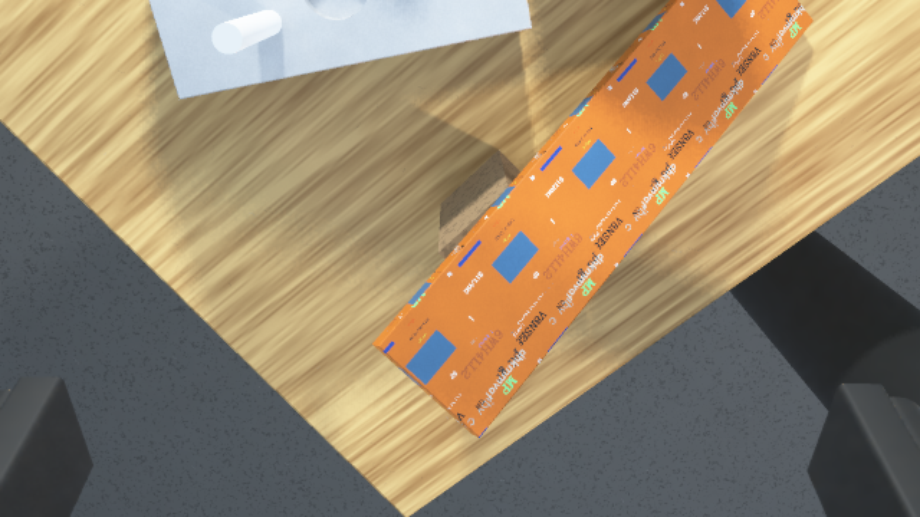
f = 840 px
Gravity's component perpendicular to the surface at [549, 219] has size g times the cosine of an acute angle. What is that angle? approx. 27 degrees
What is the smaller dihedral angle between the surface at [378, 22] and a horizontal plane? approx. 0 degrees
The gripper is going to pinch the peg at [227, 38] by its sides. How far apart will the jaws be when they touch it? approx. 0.4 in
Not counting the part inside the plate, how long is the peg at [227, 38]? approx. 2.5 in
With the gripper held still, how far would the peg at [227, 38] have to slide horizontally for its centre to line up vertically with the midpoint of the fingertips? approx. 3.1 in
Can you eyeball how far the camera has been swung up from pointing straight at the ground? approx. 20 degrees
